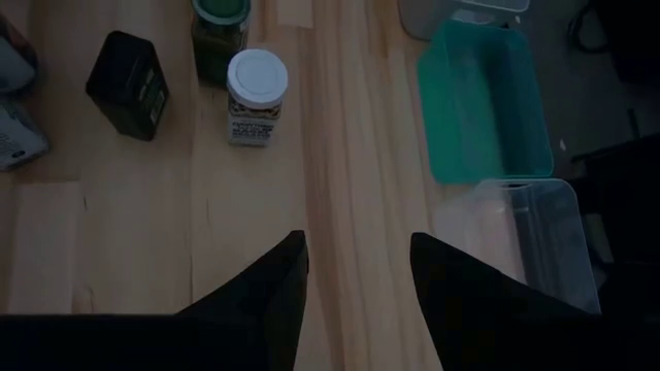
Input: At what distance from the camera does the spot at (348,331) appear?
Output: 33.8 centimeters
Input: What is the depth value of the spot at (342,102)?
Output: 39.1 centimeters
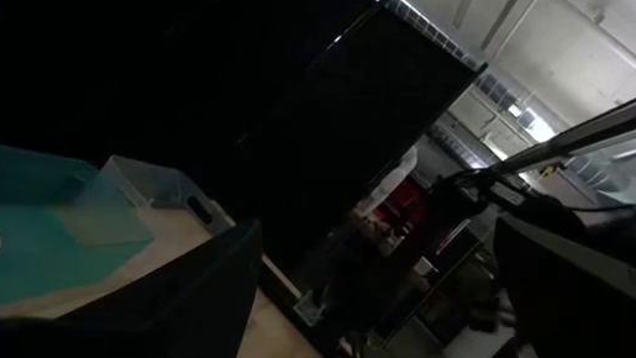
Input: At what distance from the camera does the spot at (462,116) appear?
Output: 470.6 centimeters
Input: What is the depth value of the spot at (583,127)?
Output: 241.7 centimeters
